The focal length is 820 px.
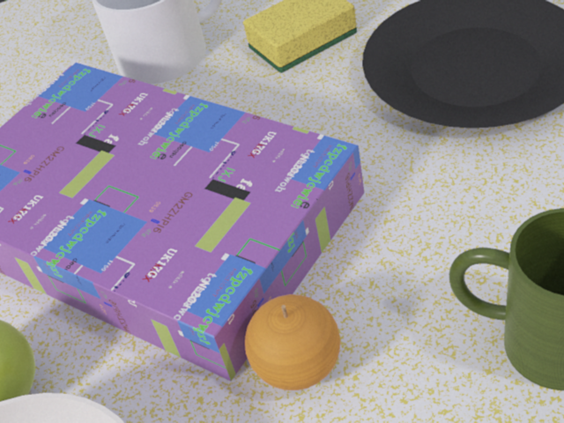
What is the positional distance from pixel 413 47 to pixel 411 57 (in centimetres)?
1.4

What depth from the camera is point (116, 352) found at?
0.58m

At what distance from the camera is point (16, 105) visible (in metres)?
0.80

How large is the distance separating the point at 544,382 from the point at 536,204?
0.16m

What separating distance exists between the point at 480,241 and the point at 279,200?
150 mm

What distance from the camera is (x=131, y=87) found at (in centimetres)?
69.8

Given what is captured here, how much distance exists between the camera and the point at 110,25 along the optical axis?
0.75 metres

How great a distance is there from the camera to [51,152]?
65.6 centimetres

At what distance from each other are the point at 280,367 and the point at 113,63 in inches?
17.18

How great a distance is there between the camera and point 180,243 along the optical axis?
1.858ft

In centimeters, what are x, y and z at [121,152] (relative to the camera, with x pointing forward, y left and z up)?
(64.2, 12.5, 4.6)

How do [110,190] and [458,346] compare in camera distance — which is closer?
[458,346]

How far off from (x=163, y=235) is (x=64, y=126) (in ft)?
0.54

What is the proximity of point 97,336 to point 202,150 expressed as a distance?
158 millimetres

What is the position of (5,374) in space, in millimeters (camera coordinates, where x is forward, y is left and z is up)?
(521, 173, -102)

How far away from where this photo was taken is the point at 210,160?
62.0 centimetres

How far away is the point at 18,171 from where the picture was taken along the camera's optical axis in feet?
2.12

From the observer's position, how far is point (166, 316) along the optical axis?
526 mm

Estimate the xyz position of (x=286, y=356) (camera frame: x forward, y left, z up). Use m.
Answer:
(0.496, -0.003, -0.088)
